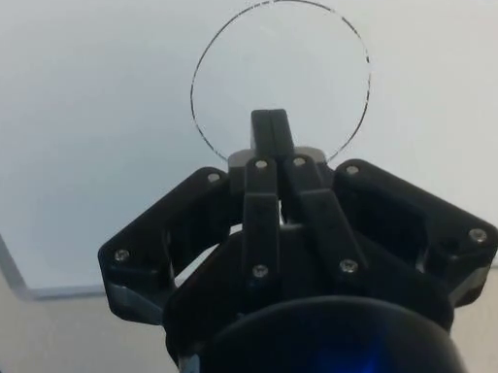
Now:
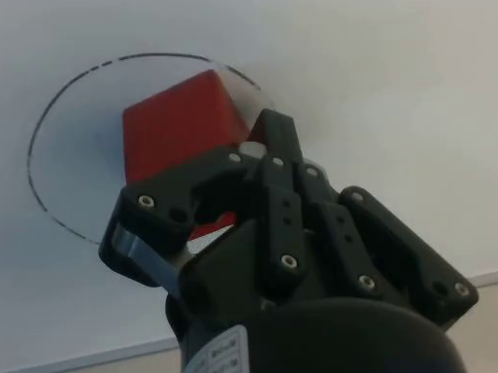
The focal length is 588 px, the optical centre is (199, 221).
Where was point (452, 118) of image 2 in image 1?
[494, 89]
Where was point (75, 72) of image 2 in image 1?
[243, 9]
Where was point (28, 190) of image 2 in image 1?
[187, 100]
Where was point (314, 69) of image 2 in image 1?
[398, 31]
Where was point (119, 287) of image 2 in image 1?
hidden
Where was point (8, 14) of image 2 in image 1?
out of view
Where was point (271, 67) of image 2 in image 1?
[370, 25]
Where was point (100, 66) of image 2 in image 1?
[260, 7]
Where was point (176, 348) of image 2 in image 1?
hidden
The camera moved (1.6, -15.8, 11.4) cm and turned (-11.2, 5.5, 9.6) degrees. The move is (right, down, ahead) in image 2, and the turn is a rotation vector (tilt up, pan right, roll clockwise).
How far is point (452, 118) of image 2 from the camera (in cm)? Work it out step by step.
In image 1: (494, 89)
Lens distortion: small
Without the rotation = (494, 89) rotated by (11.2, -5.5, -9.6) degrees = (409, -76)
Disparity in y = -76 - 118 = -194 px
Pixels from centre = -76 - 221 = -297 px
Depth = (focal length * move down - pixels from centre * move ahead) / disparity = (588 * (-15.8) - (-297) * 11.4) / (-194) = (-9290.4 - (-3385.8)) / (-194) = -5904.6 / (-194) = 30.4 cm
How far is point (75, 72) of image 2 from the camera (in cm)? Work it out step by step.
In image 1: (243, 9)
Lens distortion: small
Without the rotation = (243, 9) rotated by (11.2, -5.5, -9.6) degrees = (138, -132)
Disparity in y = -132 - 72 = -204 px
Pixels from centre = -132 - 221 = -353 px
Depth = (focal length * move down - pixels from centre * move ahead) / disparity = (588 * (-15.8) - (-353) * 11.4) / (-204) = (-9290.4 - (-4024.2)) / (-204) = -5266.2 / (-204) = 25.8 cm
